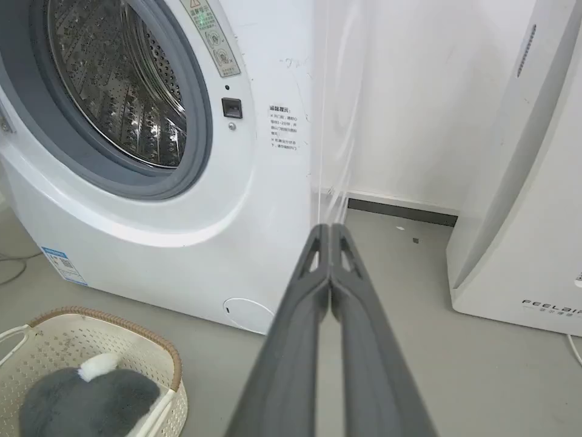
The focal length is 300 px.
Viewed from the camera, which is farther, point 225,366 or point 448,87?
point 448,87

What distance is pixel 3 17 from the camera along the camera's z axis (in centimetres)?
39.5

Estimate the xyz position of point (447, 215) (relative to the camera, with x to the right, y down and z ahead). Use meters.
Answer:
(0.480, -0.009, 0.873)

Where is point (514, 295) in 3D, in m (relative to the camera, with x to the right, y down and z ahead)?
(0.454, 0.157, 0.558)

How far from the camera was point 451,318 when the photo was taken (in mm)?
652

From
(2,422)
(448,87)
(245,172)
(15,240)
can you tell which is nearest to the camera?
(245,172)

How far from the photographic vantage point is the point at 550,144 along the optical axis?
1.223 ft

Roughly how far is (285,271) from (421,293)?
428 mm

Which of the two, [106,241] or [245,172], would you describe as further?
[106,241]

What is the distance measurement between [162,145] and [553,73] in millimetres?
658

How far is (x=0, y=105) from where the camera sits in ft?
1.58

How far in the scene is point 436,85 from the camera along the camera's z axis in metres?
0.68

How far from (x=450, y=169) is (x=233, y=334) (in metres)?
0.69

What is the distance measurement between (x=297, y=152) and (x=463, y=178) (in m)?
0.65

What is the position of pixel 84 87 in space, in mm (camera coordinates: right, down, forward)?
(-366, -233, 559)

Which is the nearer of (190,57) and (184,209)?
(190,57)

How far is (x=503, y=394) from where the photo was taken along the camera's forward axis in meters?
0.52

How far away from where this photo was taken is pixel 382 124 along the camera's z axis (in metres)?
0.78

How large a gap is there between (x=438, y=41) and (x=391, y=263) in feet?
1.81

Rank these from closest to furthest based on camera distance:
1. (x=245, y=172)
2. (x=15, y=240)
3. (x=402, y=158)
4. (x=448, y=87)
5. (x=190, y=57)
1. (x=190, y=57)
2. (x=245, y=172)
3. (x=448, y=87)
4. (x=402, y=158)
5. (x=15, y=240)

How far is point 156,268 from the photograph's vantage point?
58.5 centimetres

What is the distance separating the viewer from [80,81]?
55.2cm

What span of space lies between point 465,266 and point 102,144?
75.1 centimetres
